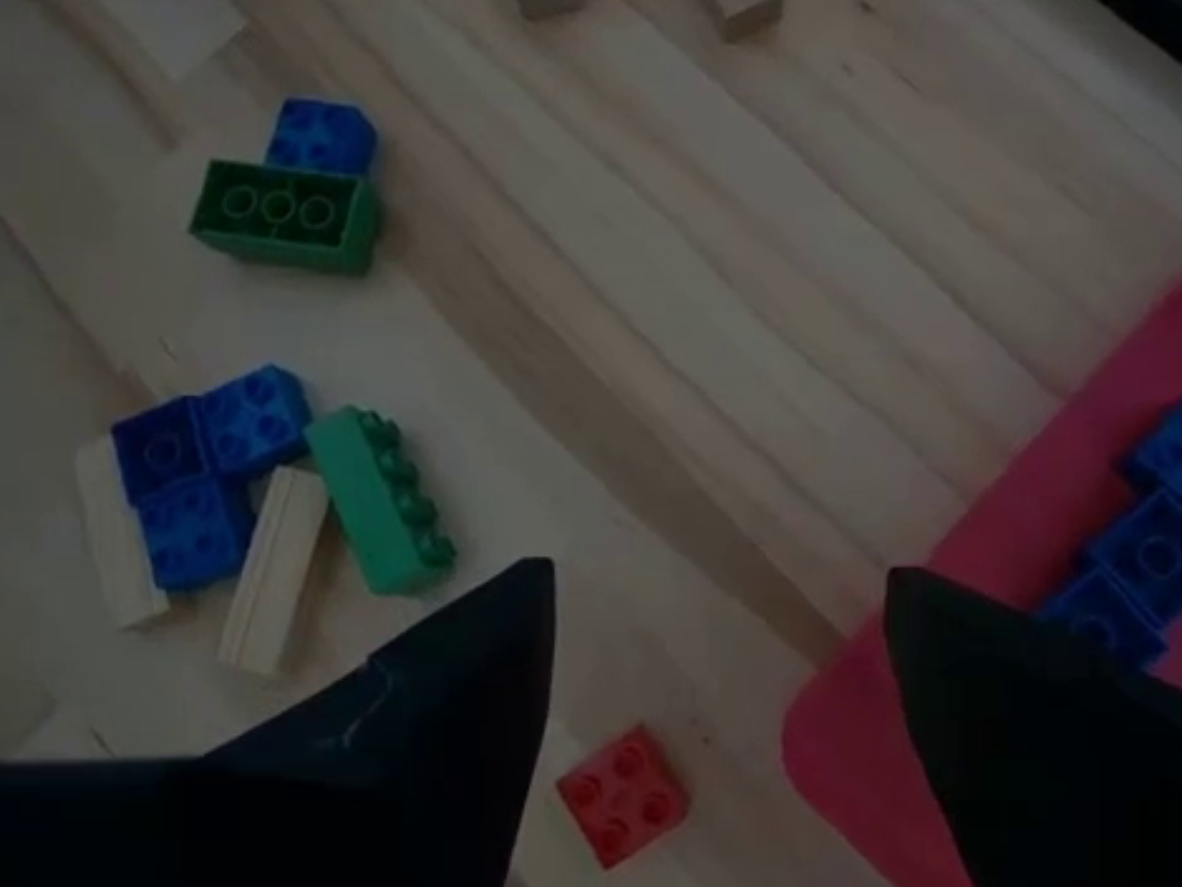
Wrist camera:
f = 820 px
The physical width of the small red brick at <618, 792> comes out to four centimetres.
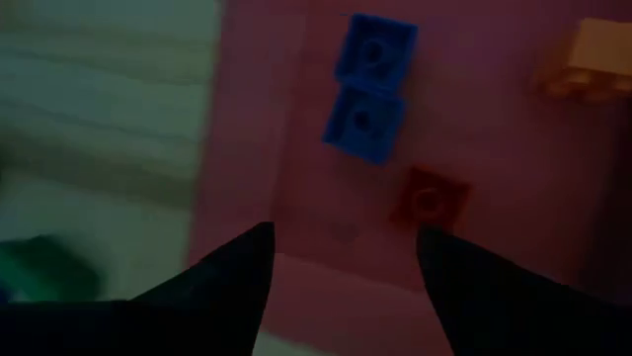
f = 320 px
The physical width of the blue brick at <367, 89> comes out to three centimetres.
